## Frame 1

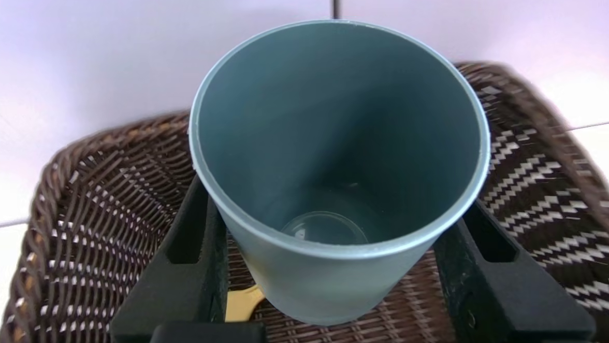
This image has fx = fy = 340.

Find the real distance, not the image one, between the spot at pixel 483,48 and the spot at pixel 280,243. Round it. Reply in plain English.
Measured point to point, the spot at pixel 483,48 and the spot at pixel 280,243 are 8 inches apart.
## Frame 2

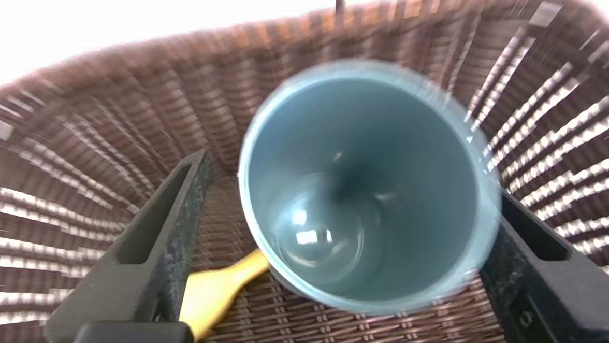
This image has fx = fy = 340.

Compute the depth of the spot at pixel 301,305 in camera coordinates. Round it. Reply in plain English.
The distance between the lens and the spot at pixel 301,305 is 8 inches.
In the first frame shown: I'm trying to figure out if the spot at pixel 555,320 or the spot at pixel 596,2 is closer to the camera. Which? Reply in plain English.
Between the spot at pixel 555,320 and the spot at pixel 596,2, the one closer to the camera is the spot at pixel 555,320.
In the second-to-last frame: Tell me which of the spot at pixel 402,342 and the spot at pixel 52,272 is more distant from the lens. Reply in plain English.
Comparing how far the spot at pixel 402,342 and the spot at pixel 52,272 are from the camera, the farther is the spot at pixel 402,342.
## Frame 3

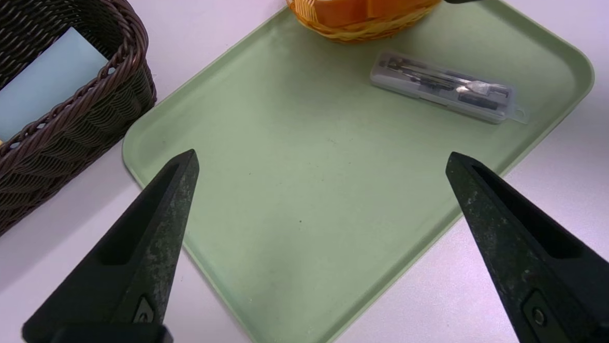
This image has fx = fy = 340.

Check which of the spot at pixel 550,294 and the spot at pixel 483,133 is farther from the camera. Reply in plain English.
As for the spot at pixel 550,294 and the spot at pixel 483,133, the farther away is the spot at pixel 483,133.
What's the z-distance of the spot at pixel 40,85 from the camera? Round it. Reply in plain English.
The depth of the spot at pixel 40,85 is 10 inches.
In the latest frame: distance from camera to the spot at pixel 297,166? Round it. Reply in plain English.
From where the picture was taken, the spot at pixel 297,166 is about 12 inches away.
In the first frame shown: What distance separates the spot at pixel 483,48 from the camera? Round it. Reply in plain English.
The distance between the lens and the spot at pixel 483,48 is 8 inches.
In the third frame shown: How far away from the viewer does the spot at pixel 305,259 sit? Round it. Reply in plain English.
The distance from the camera to the spot at pixel 305,259 is 11 inches.
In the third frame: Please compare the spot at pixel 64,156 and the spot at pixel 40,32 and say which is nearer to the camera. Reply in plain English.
The spot at pixel 64,156 and the spot at pixel 40,32 differ in depth, and the closer of them is the spot at pixel 64,156.
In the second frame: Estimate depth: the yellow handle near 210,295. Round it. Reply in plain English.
The depth of the yellow handle near 210,295 is 7 inches.
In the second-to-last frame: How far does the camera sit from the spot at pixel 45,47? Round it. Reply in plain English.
Measured from the camera, the spot at pixel 45,47 is 6 inches away.
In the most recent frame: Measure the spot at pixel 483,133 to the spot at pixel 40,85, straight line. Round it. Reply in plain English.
The estimated distance from the spot at pixel 40,85 to the spot at pixel 483,133 is 15 inches.
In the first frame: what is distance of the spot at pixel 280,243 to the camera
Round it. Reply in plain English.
The camera depth at the spot at pixel 280,243 is 3 inches.
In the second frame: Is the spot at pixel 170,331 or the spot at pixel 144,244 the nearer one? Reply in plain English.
Comparing the spot at pixel 170,331 with the spot at pixel 144,244, the nearer to the camera is the spot at pixel 170,331.
